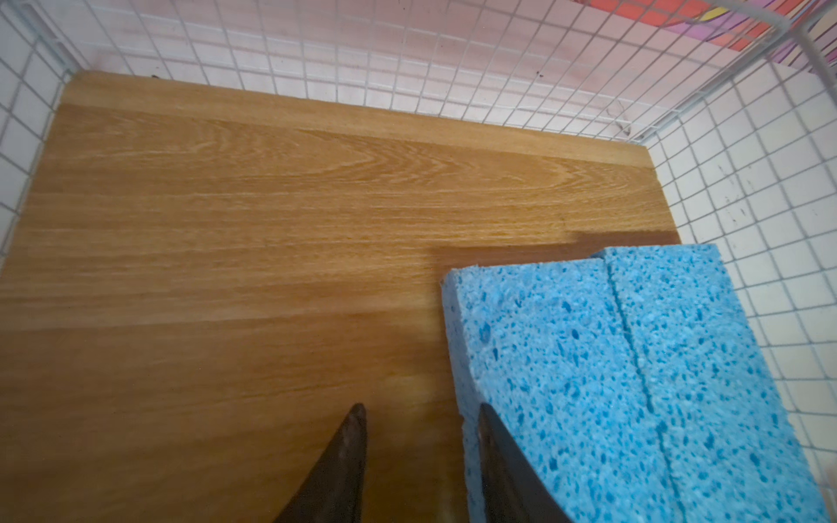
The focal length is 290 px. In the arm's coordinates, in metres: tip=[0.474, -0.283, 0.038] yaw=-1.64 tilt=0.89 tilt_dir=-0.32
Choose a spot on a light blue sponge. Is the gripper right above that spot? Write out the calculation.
Light blue sponge: pixel (533, 322)
Going straight down, the gripper lands at: (412, 423)
Offset right in the picture ~ 0.042 m
Offset up in the picture ~ 0.032 m
Picture right, in the arm's axes = (cos(yaw), sin(yaw)) = (cos(-1.64), sin(-1.64)) = (-0.069, -0.998)
Picture up, in the arm's axes = (-sin(yaw), cos(yaw)) = (0.998, -0.069)
Move = offset right * picture right + offset up * picture up = 0.042 * (-0.069, -0.998) + 0.032 * (0.998, -0.069) = (0.029, -0.044) m
New position = tip + move = (0.474, -0.283) + (0.029, -0.044) = (0.503, -0.327) m
Distance to move = sqrt(0.029**2 + (-0.044)**2) = 0.053 m
Lined up (within 0.02 m)? 0.053 >= 0.02, so no
